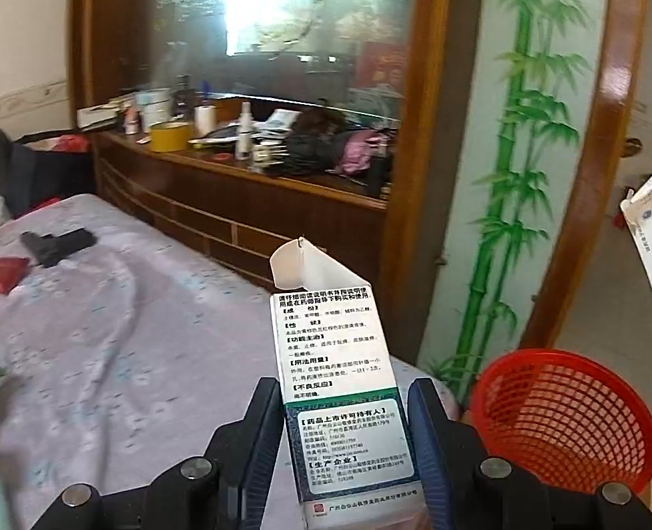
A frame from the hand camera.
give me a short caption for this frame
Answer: Gripper with medicine box in bedroom
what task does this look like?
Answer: A gripper is handling an opened medicine box above a bed.
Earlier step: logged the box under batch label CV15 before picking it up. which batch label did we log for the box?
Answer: CV15
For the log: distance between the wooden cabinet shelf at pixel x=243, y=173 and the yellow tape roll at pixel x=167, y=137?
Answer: About 26.0 cm
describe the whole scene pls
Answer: A two-fingered black gripper has a white and green box with Chinese text between its fingers, with its top flap open. Behind it are a bed with a pale patterned sheet and a cluttered wooden ledge holding bottles and a yellow roll. On the right there's a green bamboo design on a panel and a red plastic basket.
